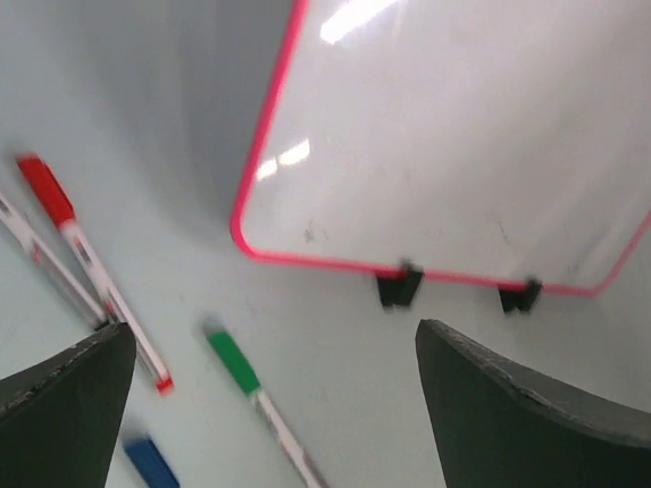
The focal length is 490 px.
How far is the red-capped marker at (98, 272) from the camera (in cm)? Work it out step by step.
Real size ≈ 14.4 cm
Edges: (25, 153), (171, 391)
Size in pixels = √((171 − 25)² + (391 − 153)²) = 279 px
Depth = focal length × real size / size in pixels = 490 × 14.4 / 279 = 25.3 cm
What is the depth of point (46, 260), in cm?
23.8
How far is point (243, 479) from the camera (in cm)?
26.7
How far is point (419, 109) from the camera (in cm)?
28.4
